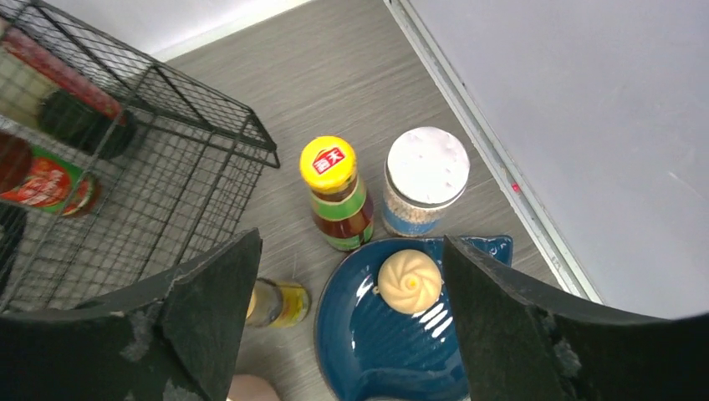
**The gripper is over the sauce bottle at (38, 175) and must go to the small bottle at (279, 304). Which way across the image should it move, right or left?**
Right.

**If this photo were mirrored top-to-bottom, would the small bottle at (279, 304) appear on the left or right of the sauce bottle at (38, 175)?**
Right.

